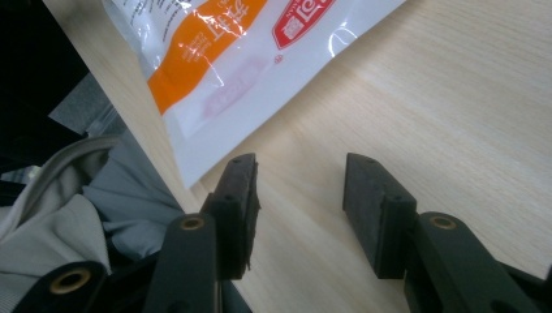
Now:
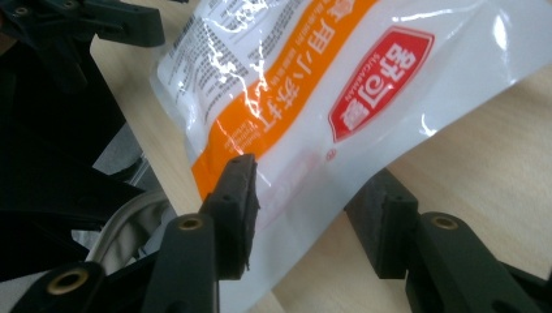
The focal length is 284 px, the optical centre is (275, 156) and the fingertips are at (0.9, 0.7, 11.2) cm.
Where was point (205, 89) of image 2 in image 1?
[163, 7]
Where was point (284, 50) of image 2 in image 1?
out of view
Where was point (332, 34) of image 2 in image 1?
out of view
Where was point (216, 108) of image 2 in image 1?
[174, 24]
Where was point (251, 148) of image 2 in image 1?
[204, 55]
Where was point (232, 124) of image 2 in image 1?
[187, 37]
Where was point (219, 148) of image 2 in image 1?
[177, 58]
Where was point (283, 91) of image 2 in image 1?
[232, 10]
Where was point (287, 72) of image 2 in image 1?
out of view
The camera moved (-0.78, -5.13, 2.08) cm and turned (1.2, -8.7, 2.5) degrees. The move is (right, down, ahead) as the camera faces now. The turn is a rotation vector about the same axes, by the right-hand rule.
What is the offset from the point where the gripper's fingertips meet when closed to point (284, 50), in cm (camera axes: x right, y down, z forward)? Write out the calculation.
Match in image 1: out of view, so can't triangulate
Depth by eye ≈ 14.5 cm
Right of the camera = (x - centre x) × depth / focal length = (284 - 275) × 14.5 / 284 = 0.5 cm
Down from the camera = (y - centre y) × depth / focal length = (50 - 156) × 14.5 / 284 = -5.4 cm
Offset = (right, down, depth) - fingertips = (0.5, -5.4, 14.5) - (0.9, 0.7, 11.2) = (-0.4, -6.1, 3.3) cm
Between the fingers? no
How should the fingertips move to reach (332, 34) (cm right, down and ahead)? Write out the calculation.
Match in image 1: out of view, so can't triangulate
Depth by eye ≈ 12.3 cm
Right of the camera = (x - centre x) × depth / focal length = (332 - 275) × 12.3 / 284 = 2.5 cm
Down from the camera = (y - centre y) × depth / focal length = (34 - 156) × 12.3 / 284 = -5.3 cm
Offset = (right, down, depth) - fingertips = (2.5, -5.3, 12.3) - (0.9, 0.7, 11.2) = (1.6, -6.0, 1.1) cm
Between the fingers? no
